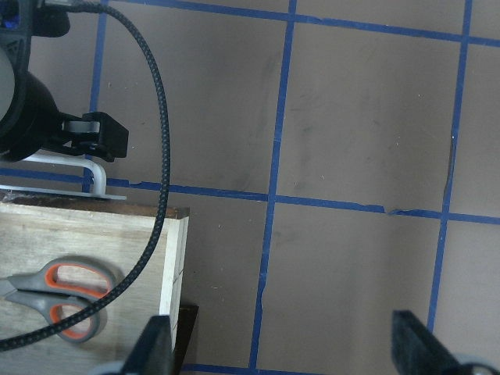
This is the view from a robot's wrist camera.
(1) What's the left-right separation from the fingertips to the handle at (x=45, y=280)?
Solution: It comes to 21.7 centimeters to the left.
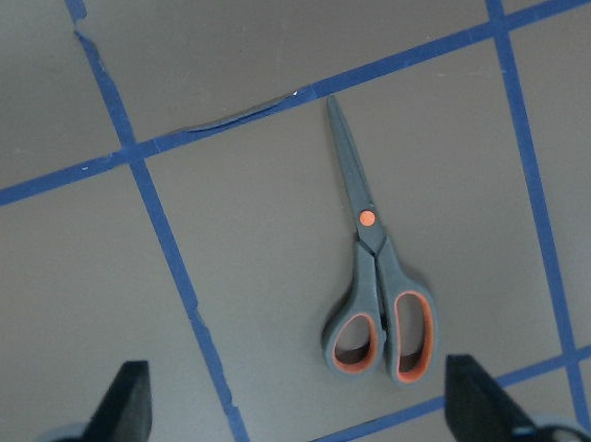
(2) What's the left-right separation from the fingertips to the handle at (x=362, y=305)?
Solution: It comes to 5.6 centimeters to the right.
